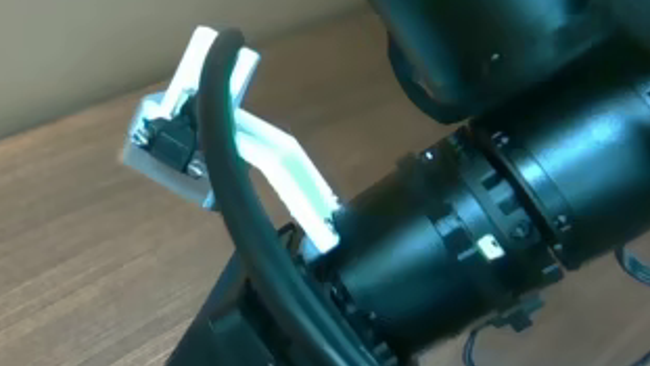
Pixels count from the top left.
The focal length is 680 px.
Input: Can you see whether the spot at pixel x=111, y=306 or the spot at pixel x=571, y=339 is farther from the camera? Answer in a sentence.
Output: The spot at pixel x=571, y=339 is farther.
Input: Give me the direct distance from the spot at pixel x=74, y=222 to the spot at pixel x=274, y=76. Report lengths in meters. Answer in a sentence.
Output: I get 0.320 metres.
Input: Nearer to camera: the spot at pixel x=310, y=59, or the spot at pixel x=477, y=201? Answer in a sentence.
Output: The spot at pixel x=477, y=201 is nearer the lens.
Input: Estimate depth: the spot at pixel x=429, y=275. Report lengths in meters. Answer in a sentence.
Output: It's 0.206 metres away.
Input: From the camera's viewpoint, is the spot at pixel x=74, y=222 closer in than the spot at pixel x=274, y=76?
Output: yes
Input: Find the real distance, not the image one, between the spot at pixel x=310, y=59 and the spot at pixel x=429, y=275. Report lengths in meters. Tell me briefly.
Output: About 0.640 metres apart.
